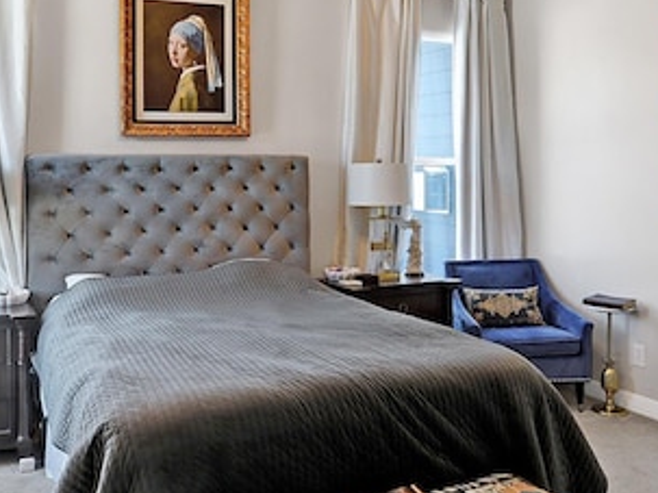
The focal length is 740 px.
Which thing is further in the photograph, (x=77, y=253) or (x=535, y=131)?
(x=535, y=131)

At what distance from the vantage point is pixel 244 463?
6.91ft

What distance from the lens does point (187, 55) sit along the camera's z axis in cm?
417

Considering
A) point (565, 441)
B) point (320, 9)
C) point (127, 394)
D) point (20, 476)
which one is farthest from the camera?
point (320, 9)

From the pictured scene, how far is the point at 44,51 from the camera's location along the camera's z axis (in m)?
3.83

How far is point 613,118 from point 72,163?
3.18m

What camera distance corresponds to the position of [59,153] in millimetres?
3907

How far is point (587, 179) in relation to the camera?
4.78 metres

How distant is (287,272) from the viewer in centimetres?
400

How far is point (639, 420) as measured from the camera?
4415 mm

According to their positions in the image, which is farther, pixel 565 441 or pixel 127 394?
pixel 565 441

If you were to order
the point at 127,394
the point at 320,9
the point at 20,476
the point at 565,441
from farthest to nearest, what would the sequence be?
the point at 320,9, the point at 20,476, the point at 565,441, the point at 127,394

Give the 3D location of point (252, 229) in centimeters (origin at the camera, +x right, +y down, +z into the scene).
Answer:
(-45, -11, 430)

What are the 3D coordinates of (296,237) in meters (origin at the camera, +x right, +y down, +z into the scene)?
(-0.20, -0.06, 4.44)

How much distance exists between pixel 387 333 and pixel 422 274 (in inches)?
70.3

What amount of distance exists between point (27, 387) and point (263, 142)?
195cm

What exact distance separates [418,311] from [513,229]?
3.75 ft

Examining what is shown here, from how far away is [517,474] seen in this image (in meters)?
2.58

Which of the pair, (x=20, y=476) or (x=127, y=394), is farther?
(x=20, y=476)

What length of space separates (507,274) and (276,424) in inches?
119

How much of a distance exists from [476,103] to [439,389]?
3011 millimetres

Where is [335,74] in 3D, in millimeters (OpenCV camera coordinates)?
(37, -1106, 4663)

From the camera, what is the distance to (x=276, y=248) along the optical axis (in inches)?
172
